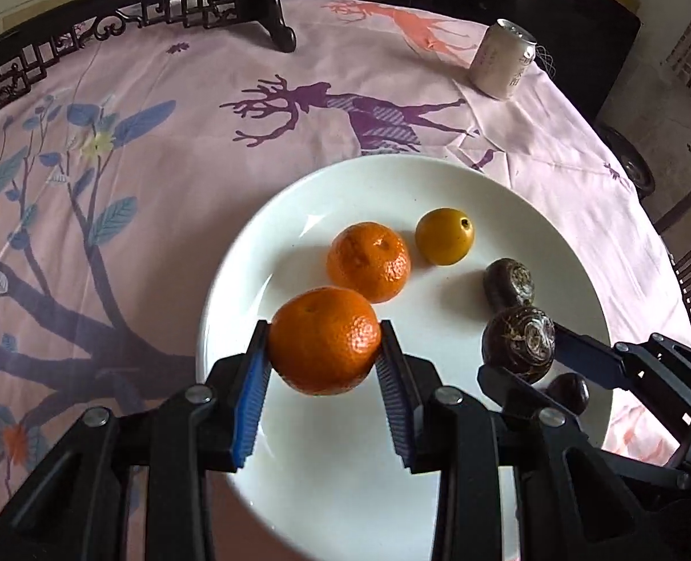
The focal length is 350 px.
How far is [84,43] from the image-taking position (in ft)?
0.75

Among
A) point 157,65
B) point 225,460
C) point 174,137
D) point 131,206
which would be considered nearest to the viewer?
point 225,460

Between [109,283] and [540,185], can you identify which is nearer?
[109,283]

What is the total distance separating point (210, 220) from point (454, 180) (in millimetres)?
165

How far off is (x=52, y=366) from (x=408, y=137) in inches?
12.28

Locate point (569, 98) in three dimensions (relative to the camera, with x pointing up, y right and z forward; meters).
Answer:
(0.684, 0.912, 1.049)

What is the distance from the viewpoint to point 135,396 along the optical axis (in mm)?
156

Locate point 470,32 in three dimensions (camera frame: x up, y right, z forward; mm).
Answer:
(398, 216, 446)

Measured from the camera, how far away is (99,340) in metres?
0.16

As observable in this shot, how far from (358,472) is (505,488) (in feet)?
0.29

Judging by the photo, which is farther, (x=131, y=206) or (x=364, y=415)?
(x=131, y=206)

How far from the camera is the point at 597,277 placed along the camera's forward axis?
25.6 centimetres

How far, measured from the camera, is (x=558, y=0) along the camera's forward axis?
3.872ft

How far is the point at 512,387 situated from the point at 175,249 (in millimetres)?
194

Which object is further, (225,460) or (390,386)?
(390,386)

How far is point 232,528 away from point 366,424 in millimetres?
90

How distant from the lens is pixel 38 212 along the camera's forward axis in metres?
0.18

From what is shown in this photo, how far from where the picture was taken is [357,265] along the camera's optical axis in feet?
0.57

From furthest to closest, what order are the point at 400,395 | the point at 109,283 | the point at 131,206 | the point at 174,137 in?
1. the point at 174,137
2. the point at 131,206
3. the point at 109,283
4. the point at 400,395

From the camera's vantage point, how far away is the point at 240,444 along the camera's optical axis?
0.07 m

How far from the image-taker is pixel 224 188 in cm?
21.6

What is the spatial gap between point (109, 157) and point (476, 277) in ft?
0.92

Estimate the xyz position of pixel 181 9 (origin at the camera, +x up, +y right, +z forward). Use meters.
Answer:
(0.292, -0.177, 0.266)
